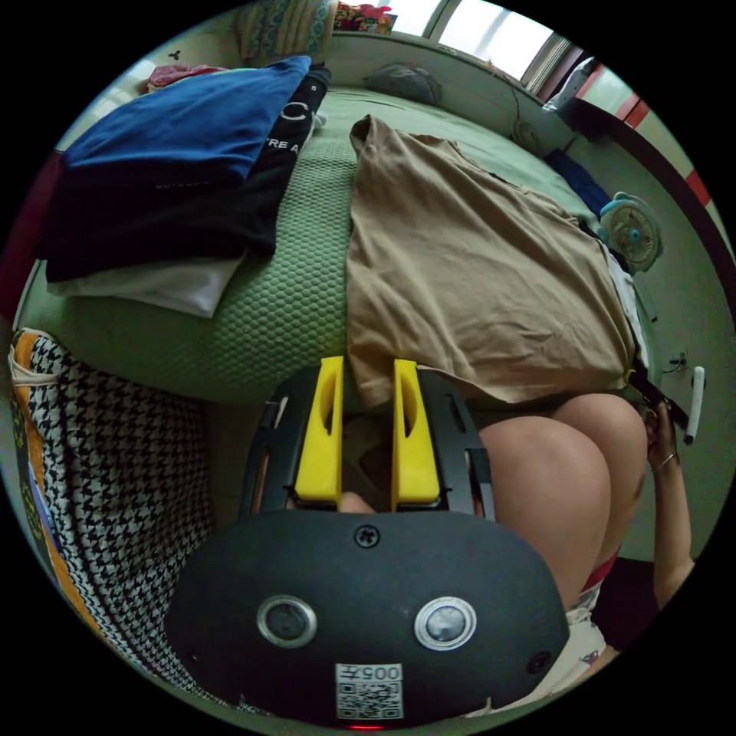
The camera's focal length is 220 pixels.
Camera-to-point at (x=305, y=461) range? 7.0 centimetres
How far from the camera would you say the point at (x=227, y=451) is? 49.0 centimetres
Depth of the point at (x=290, y=422) from the viewer? 8.2 centimetres
Estimate the distance that separates the point at (x=359, y=326) and the point at (x=237, y=323). 9.8 centimetres
The point at (x=359, y=326) — depth? 16.6 centimetres
Is the distance from the camera to the point at (x=356, y=227) smaller than the distance from the camera to the point at (x=194, y=476)? (Y/N) Y
